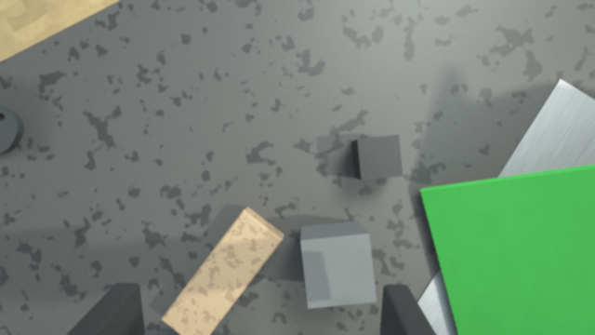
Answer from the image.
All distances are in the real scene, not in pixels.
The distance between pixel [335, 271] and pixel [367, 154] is 4.9 centimetres.
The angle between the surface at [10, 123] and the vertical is 89°.
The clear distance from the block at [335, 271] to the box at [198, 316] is 0.9 centimetres.
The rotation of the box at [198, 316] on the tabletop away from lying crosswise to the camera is 53°.
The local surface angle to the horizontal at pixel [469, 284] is 43°.
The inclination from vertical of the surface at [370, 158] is 90°.
